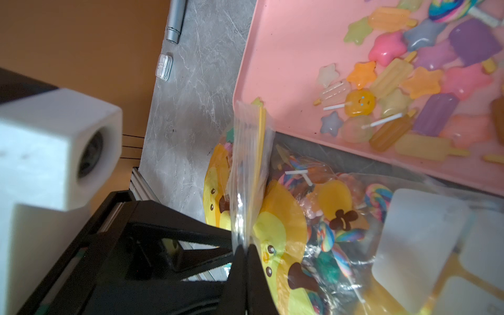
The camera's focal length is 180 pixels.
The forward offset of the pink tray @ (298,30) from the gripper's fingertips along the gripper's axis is 7.1 inches.
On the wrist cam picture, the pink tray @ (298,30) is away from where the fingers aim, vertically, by 4.6 inches up.
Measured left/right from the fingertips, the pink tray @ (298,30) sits 2.3 inches to the right.
